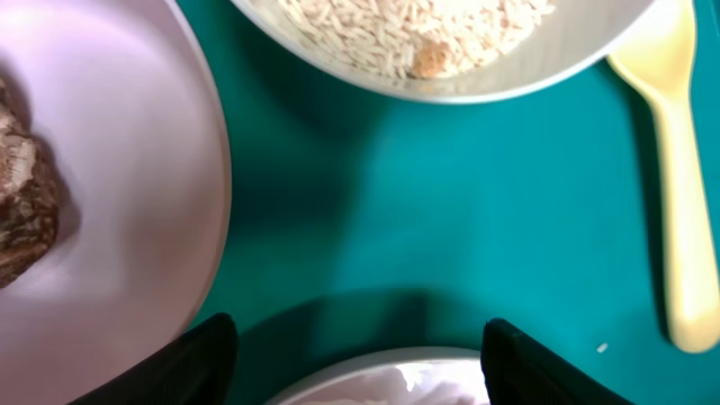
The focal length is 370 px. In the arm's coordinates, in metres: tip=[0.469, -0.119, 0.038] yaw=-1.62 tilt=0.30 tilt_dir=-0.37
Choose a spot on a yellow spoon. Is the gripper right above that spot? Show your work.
Yellow spoon: at (650, 61)
Going straight down, the gripper lands at: (348, 277)
Offset right in the image: about 0.100 m
Offset up in the image: about 0.077 m
Image right, in the arm's axes = (cos(yaw), sin(yaw)) = (cos(-1.62), sin(-1.62)) = (-0.049, -0.999)
Image up, in the arm's axes = (-sin(yaw), cos(yaw)) = (0.999, -0.049)
Move = offset right * image right + offset up * image up = 0.100 * (-0.049, -0.999) + 0.077 * (0.999, -0.049) = (0.072, -0.104) m
Goal = tip + move = (0.469, -0.119) + (0.072, -0.104) = (0.541, -0.223) m
Distance to move = sqrt(0.072^2 + (-0.104)^2) = 0.126 m
Lined up (within 0.02 m)? 0.126 >= 0.02, so no
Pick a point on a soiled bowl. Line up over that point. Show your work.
Soiled bowl: at (578, 34)
Going straight down, the gripper lands at: (348, 277)
Offset right in the image: about 0.054 m
Offset up in the image: about 0.076 m
Image right, in the arm's axes = (cos(yaw), sin(yaw)) = (cos(-1.62), sin(-1.62)) = (-0.049, -0.999)
Image up, in the arm's axes = (-sin(yaw), cos(yaw)) = (0.999, -0.049)
Move = offset right * image right + offset up * image up = 0.054 * (-0.049, -0.999) + 0.076 * (0.999, -0.049) = (0.073, -0.058) m
Goal = tip + move = (0.469, -0.119) + (0.073, -0.058) = (0.542, -0.177) m
Distance to move = sqrt(0.073^2 + (-0.058)^2) = 0.093 m
Lined up before the move (within 0.02 m)? 0.093 >= 0.02, so no
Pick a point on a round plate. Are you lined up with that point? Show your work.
Round plate: at (104, 66)
Going straight down, the gripper lands at: (348, 277)
Offset right in the image: about -0.077 m
Offset up in the image: about 0.071 m
Image right, in the arm's axes = (cos(yaw), sin(yaw)) = (cos(-1.62), sin(-1.62)) = (-0.049, -0.999)
Image up, in the arm's axes = (-sin(yaw), cos(yaw)) = (0.999, -0.049)
Move = offset right * image right + offset up * image up = -0.077 * (-0.049, -0.999) + 0.071 * (0.999, -0.049) = (0.075, 0.073) m
Goal = tip + move = (0.469, -0.119) + (0.075, 0.073) = (0.544, -0.046) m
Distance to move = sqrt(0.075^2 + 0.073^2) = 0.105 m
Lined up (within 0.02 m)? 0.105 >= 0.02, so no
